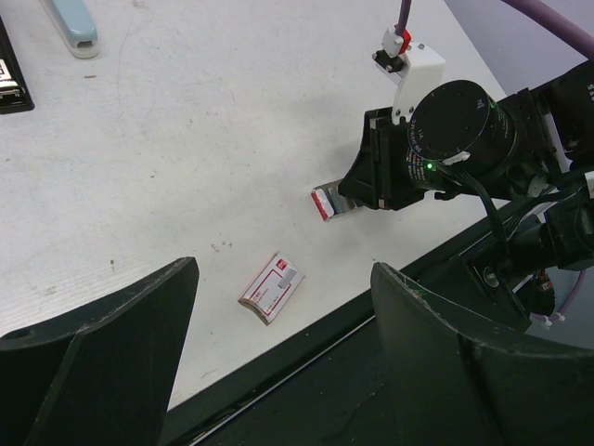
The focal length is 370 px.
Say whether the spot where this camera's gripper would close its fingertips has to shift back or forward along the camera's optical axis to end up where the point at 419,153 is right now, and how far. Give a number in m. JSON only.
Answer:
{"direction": "forward", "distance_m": 0.100}

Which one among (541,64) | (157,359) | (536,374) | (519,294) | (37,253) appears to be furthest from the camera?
(541,64)

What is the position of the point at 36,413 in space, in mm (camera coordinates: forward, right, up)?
(62, -45, -32)

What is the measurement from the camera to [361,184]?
1.310 ft

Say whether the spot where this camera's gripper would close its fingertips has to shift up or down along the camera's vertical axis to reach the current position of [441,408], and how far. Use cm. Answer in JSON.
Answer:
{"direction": "down", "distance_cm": 2.1}

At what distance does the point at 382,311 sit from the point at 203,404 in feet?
0.867

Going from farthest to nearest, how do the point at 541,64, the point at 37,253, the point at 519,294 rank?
the point at 541,64
the point at 519,294
the point at 37,253

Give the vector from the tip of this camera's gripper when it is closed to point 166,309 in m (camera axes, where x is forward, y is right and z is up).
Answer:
(-0.033, -0.036, -0.009)

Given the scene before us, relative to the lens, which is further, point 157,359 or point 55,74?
point 55,74

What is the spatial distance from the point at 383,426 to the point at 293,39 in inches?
20.25

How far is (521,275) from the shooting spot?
533 mm

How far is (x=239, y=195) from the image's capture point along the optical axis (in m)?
0.410

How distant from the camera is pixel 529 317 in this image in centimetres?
52.0

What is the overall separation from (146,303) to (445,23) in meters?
0.818

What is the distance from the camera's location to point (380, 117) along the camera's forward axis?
13.18 inches

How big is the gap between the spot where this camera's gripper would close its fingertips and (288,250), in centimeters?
26.1

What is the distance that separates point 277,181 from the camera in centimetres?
43.6

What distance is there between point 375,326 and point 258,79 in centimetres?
34.4

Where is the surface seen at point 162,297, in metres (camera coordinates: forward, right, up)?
(0.114, -0.041, -0.022)

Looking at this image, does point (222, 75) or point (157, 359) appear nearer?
point (157, 359)

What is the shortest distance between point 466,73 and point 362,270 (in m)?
0.483

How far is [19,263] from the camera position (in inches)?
12.08

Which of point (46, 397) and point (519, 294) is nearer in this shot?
point (46, 397)

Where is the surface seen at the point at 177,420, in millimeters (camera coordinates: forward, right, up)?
(316, -103, -169)

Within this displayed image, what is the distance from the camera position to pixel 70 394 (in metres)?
0.068

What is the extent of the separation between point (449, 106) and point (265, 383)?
291mm

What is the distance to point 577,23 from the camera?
2.051 ft
